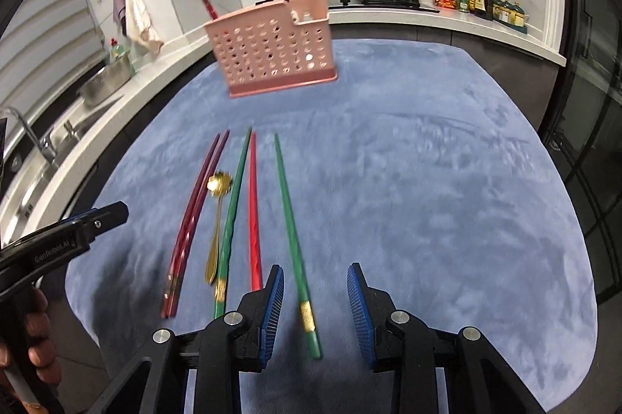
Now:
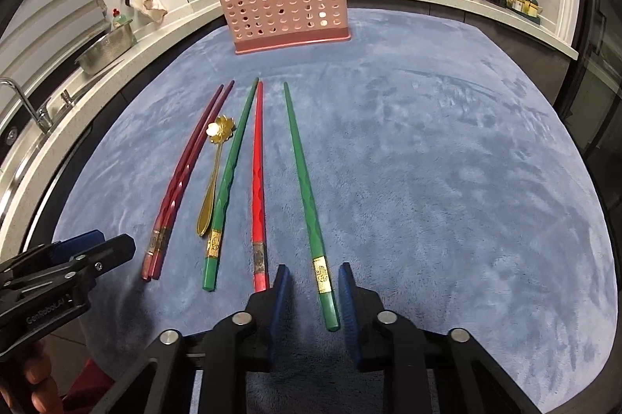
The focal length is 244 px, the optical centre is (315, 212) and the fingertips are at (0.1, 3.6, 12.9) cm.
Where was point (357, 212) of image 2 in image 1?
[337, 263]
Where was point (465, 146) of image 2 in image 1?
[437, 192]
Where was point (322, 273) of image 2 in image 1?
[307, 315]
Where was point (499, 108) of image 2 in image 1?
[477, 144]
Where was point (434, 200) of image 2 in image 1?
[404, 249]
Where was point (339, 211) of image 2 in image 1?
[322, 262]
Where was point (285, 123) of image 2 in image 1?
[276, 178]
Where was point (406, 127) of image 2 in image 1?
[383, 178]
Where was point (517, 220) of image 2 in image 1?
[483, 259]
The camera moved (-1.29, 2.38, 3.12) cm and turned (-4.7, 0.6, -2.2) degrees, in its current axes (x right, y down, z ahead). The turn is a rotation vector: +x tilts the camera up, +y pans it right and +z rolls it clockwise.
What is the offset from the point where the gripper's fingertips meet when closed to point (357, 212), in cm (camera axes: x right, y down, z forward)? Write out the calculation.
Match in image 1: (337, 263)
Lens distortion: small
Corrected for the turn = (337, 263) rotated by (4.7, -0.6, 2.2) degrees = (333, 243)
Shift in y = 243 - 212 = 31 px
Pixels from centre = 243 - 212 = 31 px
Depth = (focal length * move down - pixels from centre * move ahead) / shift = (244 * 2.38 - 31 * 3.12) / 31 = (580.72 - 96.72) / 31 = 484 / 31 = 15.6 cm
Right of the camera = (x - centre x) * depth / focal length = (357 - 315) * 15.6 / 244 = 2.7 cm
Down from the camera = (y - centre y) * depth / focal length = (212 - 212) * 15.6 / 244 = 0.0 cm
Offset = (right, down, depth) - fingertips = (2.7, 0.0, 15.6) - (0.1, 3.6, 12.9) = (2.6, -3.6, 2.7) cm
Between the fingers? no
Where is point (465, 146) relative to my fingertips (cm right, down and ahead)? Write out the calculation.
Match in image 1: (437, 192)
Lens distortion: too large to triangulate
Estimated depth: about 16.4 cm
Right of the camera: about 12.1 cm
Down from the camera: about -5.3 cm
Offset = (right, down, depth) - fingertips = (12.1, -5.3, 16.4) - (0.1, 3.6, 12.9) = (12.0, -8.9, 3.5) cm
Between the fingers? no
